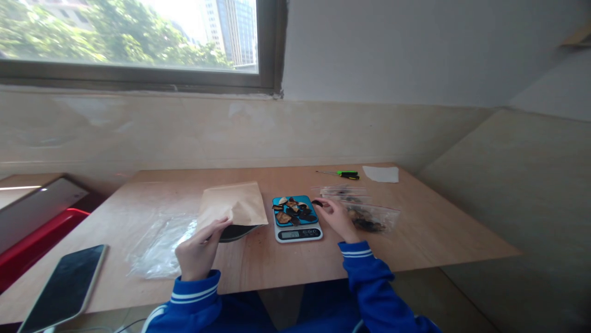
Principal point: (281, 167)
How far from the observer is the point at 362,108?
534 mm

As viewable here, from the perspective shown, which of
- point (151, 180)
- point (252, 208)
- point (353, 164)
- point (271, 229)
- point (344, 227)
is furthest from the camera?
point (353, 164)

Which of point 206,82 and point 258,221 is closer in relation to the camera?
point 258,221

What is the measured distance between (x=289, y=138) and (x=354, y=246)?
0.487 m

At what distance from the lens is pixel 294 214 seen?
443mm

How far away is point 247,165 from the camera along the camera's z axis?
2.231 ft

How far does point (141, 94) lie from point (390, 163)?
3.448ft

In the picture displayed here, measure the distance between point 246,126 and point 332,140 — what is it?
0.355 metres

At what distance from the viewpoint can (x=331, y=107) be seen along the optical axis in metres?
0.512

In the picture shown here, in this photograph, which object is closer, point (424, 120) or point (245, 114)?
point (245, 114)

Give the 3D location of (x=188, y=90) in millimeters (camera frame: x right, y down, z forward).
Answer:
(-272, -300, 431)

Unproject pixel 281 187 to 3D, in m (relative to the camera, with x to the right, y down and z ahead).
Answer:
(-0.001, 0.105, 0.594)

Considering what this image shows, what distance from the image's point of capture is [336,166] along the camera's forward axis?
2.363 feet

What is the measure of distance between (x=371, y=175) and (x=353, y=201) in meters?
0.270

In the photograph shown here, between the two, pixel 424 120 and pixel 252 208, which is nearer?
pixel 252 208

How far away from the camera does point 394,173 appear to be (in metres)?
0.691

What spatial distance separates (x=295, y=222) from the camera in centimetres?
42.1

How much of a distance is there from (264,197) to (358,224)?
1.049 ft

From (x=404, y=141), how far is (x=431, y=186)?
365 mm

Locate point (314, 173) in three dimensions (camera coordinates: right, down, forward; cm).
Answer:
(14.7, 3.3, 67.7)

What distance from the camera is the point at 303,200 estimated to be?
0.495m

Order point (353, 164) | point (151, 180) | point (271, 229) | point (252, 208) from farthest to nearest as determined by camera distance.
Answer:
1. point (353, 164)
2. point (151, 180)
3. point (271, 229)
4. point (252, 208)

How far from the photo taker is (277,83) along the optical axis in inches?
17.55
